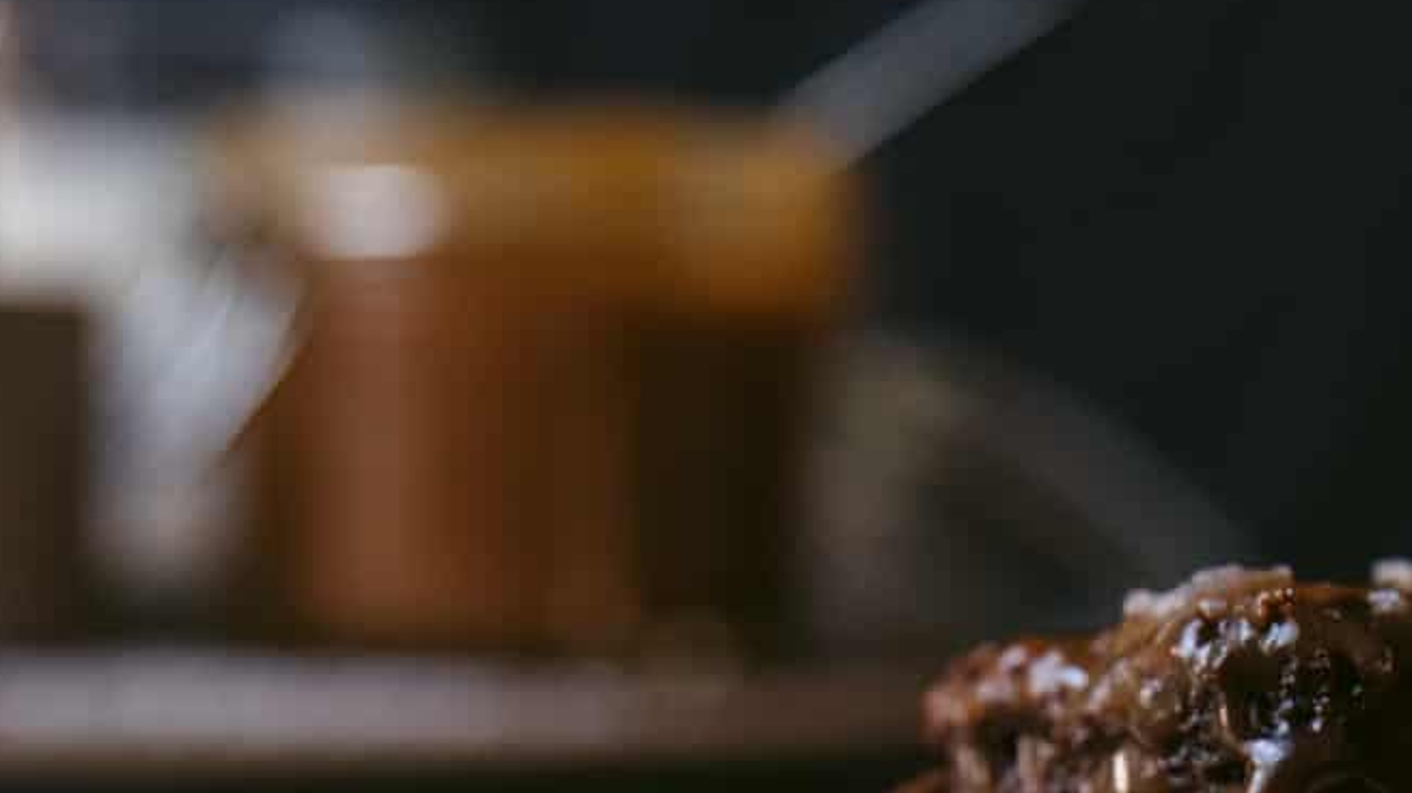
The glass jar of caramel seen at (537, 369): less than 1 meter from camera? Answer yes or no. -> yes
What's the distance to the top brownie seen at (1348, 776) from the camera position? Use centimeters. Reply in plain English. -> Relative to the camera, the top brownie seen at (1348, 776) sits at a depth of 43.6 centimeters.
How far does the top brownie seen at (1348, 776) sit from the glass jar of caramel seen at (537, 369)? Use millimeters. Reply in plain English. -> The segment joining the glass jar of caramel seen at (537, 369) and the top brownie seen at (1348, 776) has a length of 312 millimeters.
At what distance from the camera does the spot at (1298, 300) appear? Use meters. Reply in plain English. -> The spot at (1298, 300) appears at a camera distance of 1.033 meters.
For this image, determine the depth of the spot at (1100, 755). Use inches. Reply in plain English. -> From the viewpoint of this photo, the spot at (1100, 755) is 17.7 inches away.
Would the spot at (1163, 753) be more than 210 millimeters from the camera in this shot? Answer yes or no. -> yes
